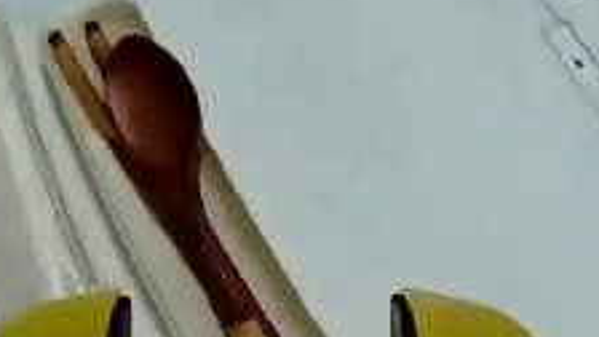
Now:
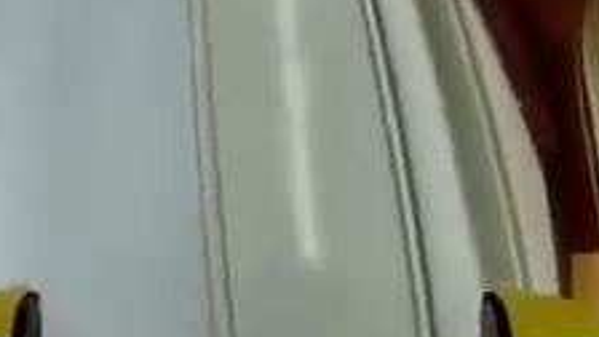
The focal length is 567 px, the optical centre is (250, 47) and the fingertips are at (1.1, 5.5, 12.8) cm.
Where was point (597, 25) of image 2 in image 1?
[211, 181]
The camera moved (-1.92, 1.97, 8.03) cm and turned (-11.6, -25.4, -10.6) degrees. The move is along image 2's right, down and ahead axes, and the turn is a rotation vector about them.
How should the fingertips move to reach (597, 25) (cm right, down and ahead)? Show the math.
Same point in image 1: (211, 181)
Lens distortion: too large to triangulate
Estimated depth ≈ 13.9 cm
Right of the camera ≈ 9.8 cm
Down from the camera ≈ -0.6 cm
From the fingertips = (right, down, depth) - fingertips = (9.8, -0.6, 13.9) - (1.1, 5.5, 12.8) = (8.7, -6.1, 1.1) cm
Between the fingers? no
